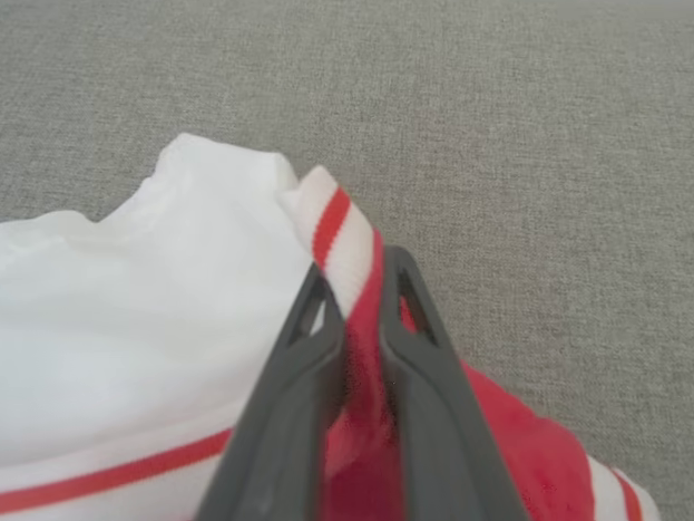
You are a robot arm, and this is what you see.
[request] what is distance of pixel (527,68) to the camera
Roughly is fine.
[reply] Pixel (527,68) sits about 9 inches away.
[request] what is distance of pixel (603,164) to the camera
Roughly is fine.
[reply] Pixel (603,164) sits about 8 inches away.
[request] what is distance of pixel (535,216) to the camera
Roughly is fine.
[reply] Pixel (535,216) sits about 7 inches away.
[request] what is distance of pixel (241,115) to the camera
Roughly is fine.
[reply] Pixel (241,115) sits about 8 inches away.
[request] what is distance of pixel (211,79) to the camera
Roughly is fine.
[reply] Pixel (211,79) sits about 8 inches away.
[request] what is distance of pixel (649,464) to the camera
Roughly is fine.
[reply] Pixel (649,464) sits about 6 inches away.
